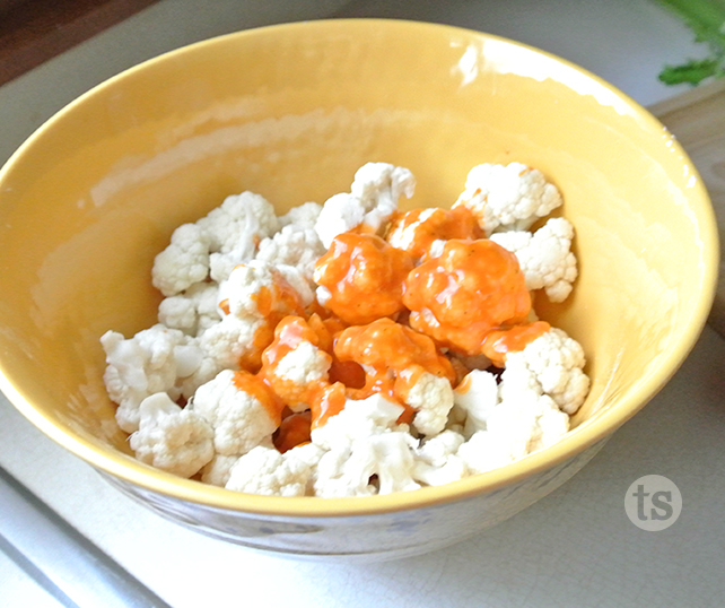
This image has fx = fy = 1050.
1. i wonder if the cauliflower floret @ [145, 368] is wider than 3.4 inches
True or false?
False.
2. What depth would a depth sensor at the camera report for the cauliflower floret @ [145, 368]?
16.9 inches.
